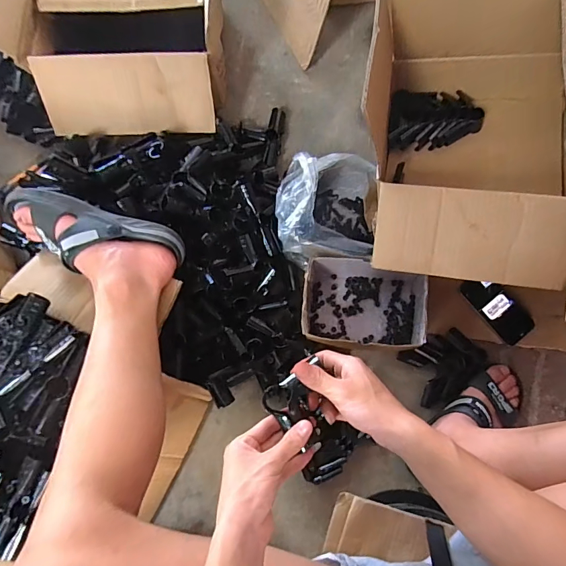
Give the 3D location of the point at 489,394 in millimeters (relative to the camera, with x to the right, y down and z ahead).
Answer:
(356, 192, 608)

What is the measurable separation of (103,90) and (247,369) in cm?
59.2

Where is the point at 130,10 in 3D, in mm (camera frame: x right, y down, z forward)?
(-293, -540, 862)

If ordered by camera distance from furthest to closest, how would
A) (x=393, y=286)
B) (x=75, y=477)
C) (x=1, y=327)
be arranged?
(x=393, y=286), (x=1, y=327), (x=75, y=477)

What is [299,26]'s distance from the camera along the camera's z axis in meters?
0.876

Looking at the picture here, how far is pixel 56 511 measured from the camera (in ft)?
1.425

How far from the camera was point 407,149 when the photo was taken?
0.735 metres

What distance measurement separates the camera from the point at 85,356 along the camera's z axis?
1.896 ft

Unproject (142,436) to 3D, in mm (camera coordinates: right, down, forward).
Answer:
(-177, 202, 517)

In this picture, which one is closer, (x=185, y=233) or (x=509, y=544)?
(x=509, y=544)

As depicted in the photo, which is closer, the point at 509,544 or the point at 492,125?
the point at 509,544

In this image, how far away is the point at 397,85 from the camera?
2.509 feet

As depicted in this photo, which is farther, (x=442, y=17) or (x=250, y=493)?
(x=442, y=17)

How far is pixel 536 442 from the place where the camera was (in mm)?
424

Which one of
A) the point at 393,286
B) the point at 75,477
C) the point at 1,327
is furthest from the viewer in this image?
the point at 393,286

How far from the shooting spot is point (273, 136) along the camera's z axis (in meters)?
0.842

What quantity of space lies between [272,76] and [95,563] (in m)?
0.927

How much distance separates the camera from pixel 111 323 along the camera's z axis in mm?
577

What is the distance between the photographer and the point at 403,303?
2.370ft

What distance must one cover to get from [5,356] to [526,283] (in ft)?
2.551

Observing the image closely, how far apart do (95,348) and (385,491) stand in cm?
51.0

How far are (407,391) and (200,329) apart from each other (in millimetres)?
388

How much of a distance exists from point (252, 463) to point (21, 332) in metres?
0.431
